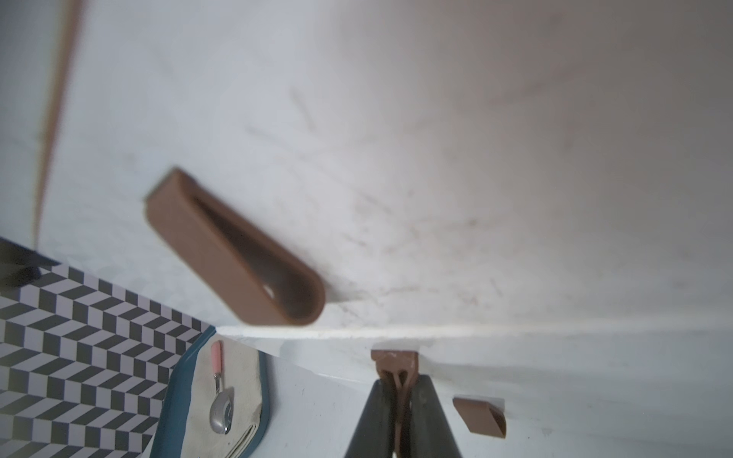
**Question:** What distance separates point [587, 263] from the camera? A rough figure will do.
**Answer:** 4 centimeters

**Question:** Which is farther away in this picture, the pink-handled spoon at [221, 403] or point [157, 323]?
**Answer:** point [157, 323]

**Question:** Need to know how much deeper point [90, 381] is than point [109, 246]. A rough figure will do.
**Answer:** 34 centimeters

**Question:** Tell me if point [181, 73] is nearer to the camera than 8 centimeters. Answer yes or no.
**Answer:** yes

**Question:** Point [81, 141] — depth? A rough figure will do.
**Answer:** 4 centimeters

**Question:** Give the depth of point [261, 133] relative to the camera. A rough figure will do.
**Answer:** 4 centimeters

